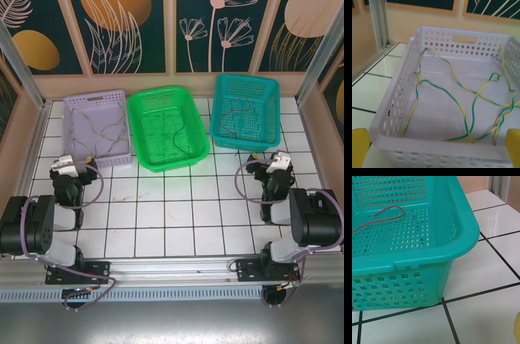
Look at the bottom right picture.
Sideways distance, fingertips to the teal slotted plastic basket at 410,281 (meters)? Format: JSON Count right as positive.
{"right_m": -0.010}
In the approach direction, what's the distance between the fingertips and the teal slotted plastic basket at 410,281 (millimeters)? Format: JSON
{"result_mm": 67}
